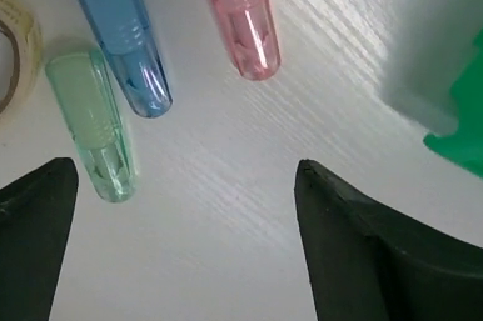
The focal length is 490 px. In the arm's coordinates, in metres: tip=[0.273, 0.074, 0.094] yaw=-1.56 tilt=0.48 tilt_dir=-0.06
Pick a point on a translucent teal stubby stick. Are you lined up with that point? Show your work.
Translucent teal stubby stick: pixel (78, 75)
Spot straight below the gripper: (184, 72)
Error right in the picture ≈ -0.048 m
Error up in the picture ≈ 0.005 m
Picture right, in the arm's axes = (cos(yaw), sin(yaw)) = (cos(-1.56), sin(-1.56)) = (0.011, -1.000)
Picture up, in the arm's axes = (-sin(yaw), cos(yaw)) = (1.000, 0.011)
Move = error right × picture right + error up × picture up = -0.048 × (0.011, -1.000) + 0.005 × (1.000, 0.011) = (0.004, 0.048) m
Target = tip + move = (0.273, 0.074) + (0.004, 0.048) = (0.277, 0.122) m
Distance to move = √(0.004² + 0.048²) = 0.048 m
Lined up (within 0.02 m)? 0.048 ≥ 0.02, so no
